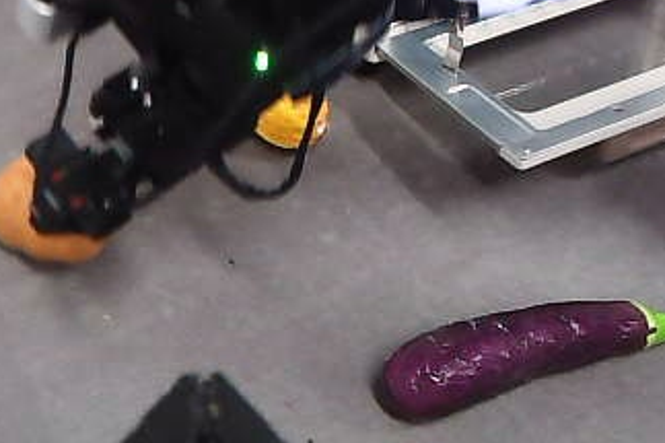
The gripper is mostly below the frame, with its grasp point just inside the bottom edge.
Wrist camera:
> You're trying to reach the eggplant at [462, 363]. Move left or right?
Confirmed: right.
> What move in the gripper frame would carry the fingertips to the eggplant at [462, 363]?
Move 5.0 in to the right, 6.3 in down and 11.9 in forward.
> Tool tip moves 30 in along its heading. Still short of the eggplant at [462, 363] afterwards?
no
